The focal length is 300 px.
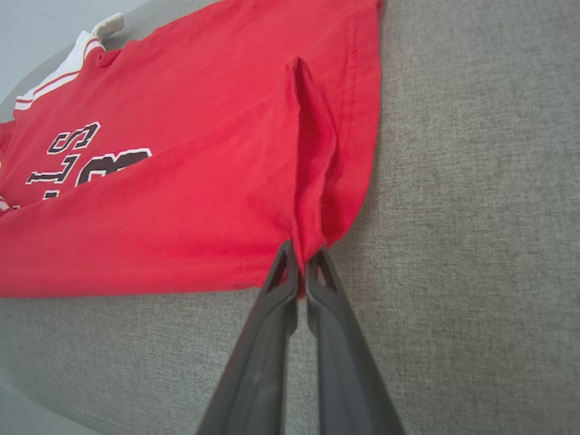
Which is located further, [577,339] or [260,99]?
[260,99]

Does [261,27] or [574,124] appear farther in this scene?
[261,27]

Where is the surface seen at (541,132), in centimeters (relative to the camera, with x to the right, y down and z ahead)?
(9.6, -3.3, 10.4)

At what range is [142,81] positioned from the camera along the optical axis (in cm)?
22.9

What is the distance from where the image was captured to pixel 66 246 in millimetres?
187

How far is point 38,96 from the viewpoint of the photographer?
0.313 metres

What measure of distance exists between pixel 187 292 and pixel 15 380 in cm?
16.4

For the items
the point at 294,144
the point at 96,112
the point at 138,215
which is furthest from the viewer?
the point at 96,112

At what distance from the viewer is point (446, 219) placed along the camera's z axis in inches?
4.38

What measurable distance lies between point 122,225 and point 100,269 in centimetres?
2.8

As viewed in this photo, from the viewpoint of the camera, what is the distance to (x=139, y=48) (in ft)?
0.806

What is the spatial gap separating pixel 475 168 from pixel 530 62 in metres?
0.054

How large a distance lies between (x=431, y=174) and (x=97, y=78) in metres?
0.290

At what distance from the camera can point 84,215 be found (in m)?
0.187

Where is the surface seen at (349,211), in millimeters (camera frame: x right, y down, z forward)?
(25, -2, 123)

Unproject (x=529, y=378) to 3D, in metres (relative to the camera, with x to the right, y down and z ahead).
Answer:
(0.076, 0.052, 0.087)

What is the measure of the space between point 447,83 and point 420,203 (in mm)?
58

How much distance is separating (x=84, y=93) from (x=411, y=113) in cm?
28.1

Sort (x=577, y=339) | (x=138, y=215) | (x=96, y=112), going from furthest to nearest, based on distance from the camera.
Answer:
(x=96, y=112) > (x=138, y=215) > (x=577, y=339)

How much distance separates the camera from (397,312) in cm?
11.1

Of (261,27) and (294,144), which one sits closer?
(294,144)

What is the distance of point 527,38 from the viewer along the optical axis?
4.66 inches

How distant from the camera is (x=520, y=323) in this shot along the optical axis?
92mm
